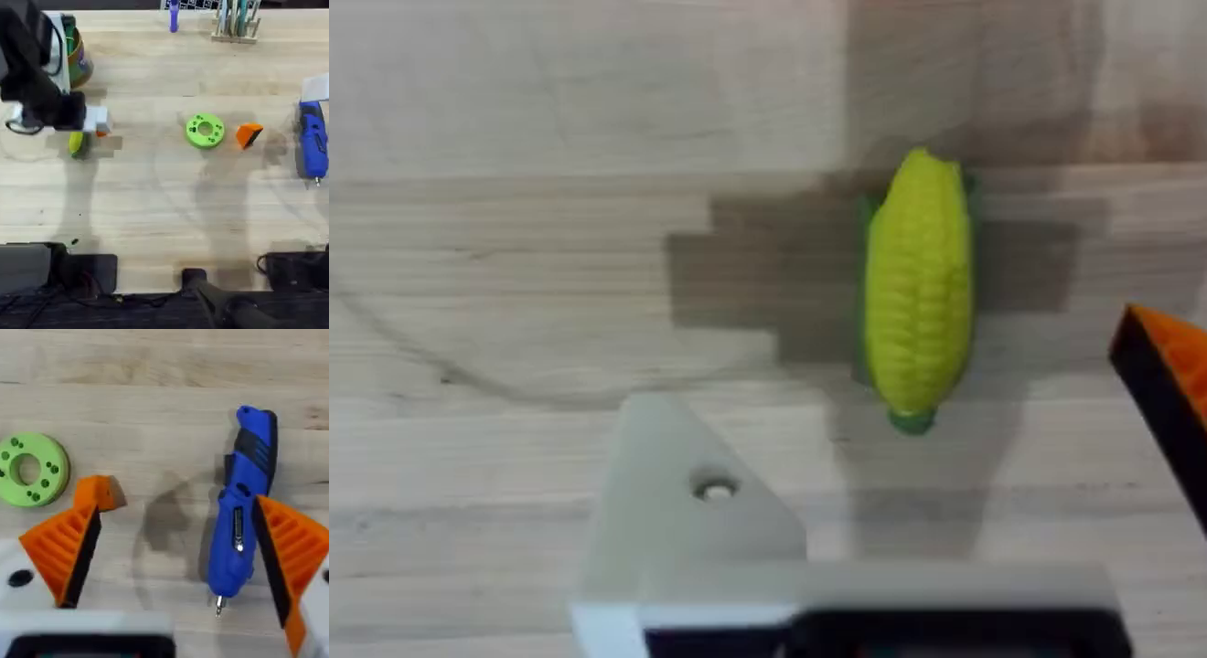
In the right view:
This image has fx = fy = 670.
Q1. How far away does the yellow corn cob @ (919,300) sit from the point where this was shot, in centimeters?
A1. Roughly 19.4 cm.

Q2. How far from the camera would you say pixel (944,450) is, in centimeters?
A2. About 24.9 cm from the camera.

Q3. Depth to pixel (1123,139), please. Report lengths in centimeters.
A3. Roughly 20.0 cm.

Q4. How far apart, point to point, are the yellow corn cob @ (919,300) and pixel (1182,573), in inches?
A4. About 7.4 in, straight-line.

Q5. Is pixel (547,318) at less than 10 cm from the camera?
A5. no

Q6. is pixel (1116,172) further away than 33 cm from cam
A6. no

